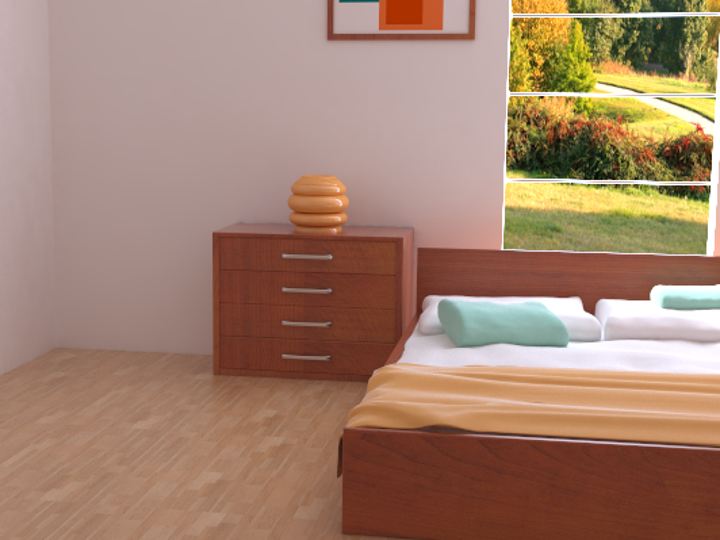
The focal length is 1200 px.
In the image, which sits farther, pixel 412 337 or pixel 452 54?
pixel 452 54

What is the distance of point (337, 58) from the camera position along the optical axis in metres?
5.31

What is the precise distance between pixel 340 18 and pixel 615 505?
2844 millimetres

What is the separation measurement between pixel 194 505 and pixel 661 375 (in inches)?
57.8

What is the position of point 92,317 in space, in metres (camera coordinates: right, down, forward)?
(-1.27, 0.22, 5.64)

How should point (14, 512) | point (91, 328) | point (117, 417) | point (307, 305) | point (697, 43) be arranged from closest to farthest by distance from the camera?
point (14, 512)
point (117, 417)
point (307, 305)
point (91, 328)
point (697, 43)

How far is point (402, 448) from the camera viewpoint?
10.5ft

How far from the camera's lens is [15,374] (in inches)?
201

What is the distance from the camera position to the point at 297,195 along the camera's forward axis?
5.12 m

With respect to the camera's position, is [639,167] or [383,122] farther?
[639,167]

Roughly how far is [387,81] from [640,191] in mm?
2518

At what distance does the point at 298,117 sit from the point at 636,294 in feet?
5.45

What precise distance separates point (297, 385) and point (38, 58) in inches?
74.8

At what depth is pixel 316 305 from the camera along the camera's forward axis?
5053 millimetres

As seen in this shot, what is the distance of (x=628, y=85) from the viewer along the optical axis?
23.5 ft

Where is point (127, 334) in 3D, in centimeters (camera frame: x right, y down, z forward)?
(-110, 31, 562)

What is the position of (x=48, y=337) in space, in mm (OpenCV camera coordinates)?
(-1465, 318, 5579)

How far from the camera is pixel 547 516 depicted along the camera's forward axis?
10.4ft

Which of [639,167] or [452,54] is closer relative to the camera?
[452,54]

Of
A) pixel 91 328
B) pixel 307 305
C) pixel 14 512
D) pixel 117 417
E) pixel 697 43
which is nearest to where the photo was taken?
pixel 14 512

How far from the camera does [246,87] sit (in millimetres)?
5387

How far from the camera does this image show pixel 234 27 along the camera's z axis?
5.36 m

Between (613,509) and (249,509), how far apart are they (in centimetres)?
103
